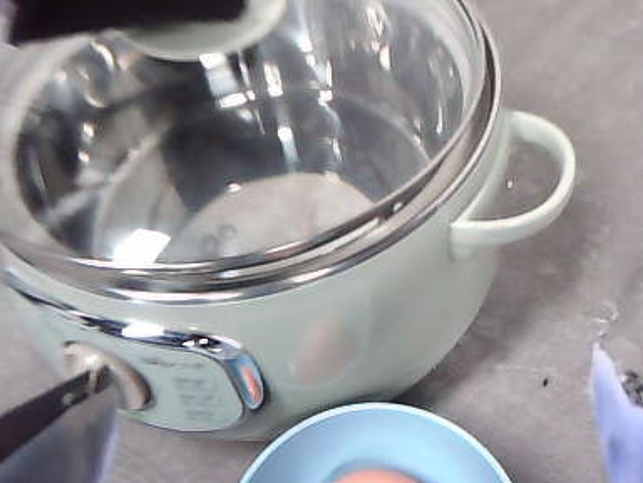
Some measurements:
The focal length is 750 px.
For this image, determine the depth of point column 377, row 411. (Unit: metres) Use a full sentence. Measured from the camera, point column 377, row 411 is 0.326 m away.
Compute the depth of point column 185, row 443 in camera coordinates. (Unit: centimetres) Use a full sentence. Point column 185, row 443 lies at roughly 10.0 cm from the camera.
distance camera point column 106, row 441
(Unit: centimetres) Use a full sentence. Measured from the camera, point column 106, row 441 is 10.2 cm away.
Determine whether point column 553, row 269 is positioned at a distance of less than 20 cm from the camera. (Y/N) N.
